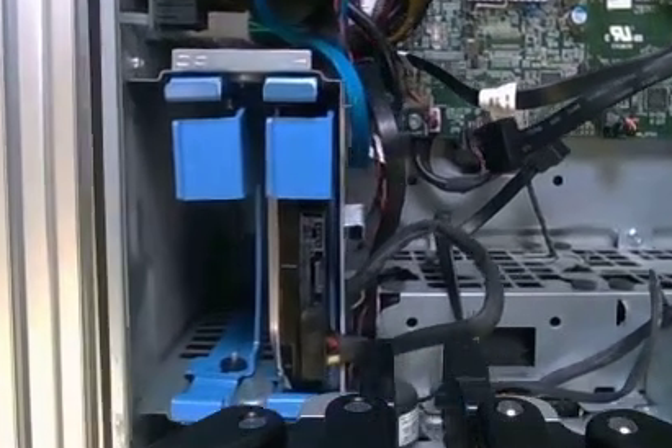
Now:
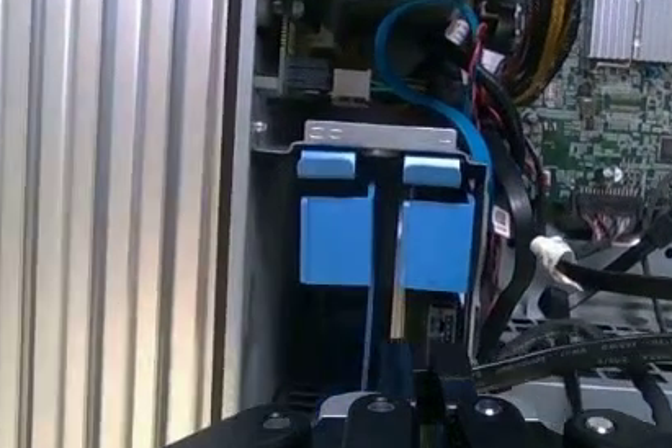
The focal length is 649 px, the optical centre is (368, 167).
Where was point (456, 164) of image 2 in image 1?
[313, 81]
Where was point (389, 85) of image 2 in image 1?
[268, 26]
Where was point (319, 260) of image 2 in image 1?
[194, 178]
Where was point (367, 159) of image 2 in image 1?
[235, 85]
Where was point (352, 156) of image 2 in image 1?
[217, 80]
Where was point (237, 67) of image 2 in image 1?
[99, 0]
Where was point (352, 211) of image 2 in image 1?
[221, 131]
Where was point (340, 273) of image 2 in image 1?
[215, 188]
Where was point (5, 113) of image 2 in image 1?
out of view
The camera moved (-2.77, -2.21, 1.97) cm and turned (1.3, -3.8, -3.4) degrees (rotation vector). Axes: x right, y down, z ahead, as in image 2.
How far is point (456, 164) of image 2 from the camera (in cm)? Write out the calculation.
In image 1: (313, 81)
Lens distortion: small
Corrected for the turn = (313, 81) rotated by (-1.3, 3.8, 3.4) degrees = (361, 94)
Parallax in x = 361 - 456 = -95 px
Pixels from centre = 361 - 368 = -7 px
Depth = (focal length × move right - pixels from centre × move ahead) / parallax = (649 × (-2.77) - (-7) × 1.97) / (-95) = (-1797.73 - (-13.79)) / (-95) = -1783.94 / (-95) = 18.8 cm
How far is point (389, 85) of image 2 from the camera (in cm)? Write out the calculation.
In image 1: (268, 26)
Lens distortion: small
Corrected for the turn = (268, 26) rotated by (-1.3, 3.8, 3.4) degrees = (320, 38)
Parallax in x = 320 - 389 = -69 px
Pixels from centre = 320 - 368 = -48 px
Depth = (focal length × move right - pixels from centre × move ahead) / parallax = (649 × (-2.77) - (-48) × 1.97) / (-69) = (-1797.73 - (-94.56)) / (-69) = -1703.17 / (-69) = 24.7 cm
